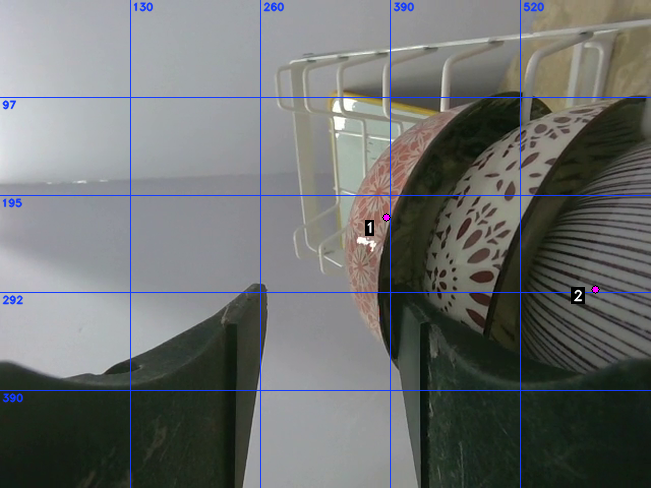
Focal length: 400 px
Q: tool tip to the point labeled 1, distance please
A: around 0.041 m
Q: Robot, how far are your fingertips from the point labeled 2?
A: around 0.087 m
